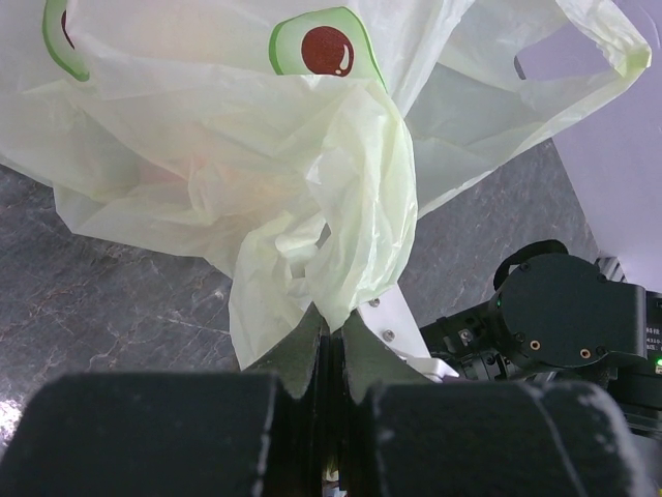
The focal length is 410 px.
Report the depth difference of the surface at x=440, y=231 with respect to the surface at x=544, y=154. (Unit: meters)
-0.17

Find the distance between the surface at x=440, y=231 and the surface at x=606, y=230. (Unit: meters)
0.45

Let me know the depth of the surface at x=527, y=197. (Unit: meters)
0.63

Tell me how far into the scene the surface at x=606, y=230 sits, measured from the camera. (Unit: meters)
0.76

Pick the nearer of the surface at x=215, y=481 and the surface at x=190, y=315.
surface at x=215, y=481

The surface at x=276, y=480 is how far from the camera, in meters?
0.04

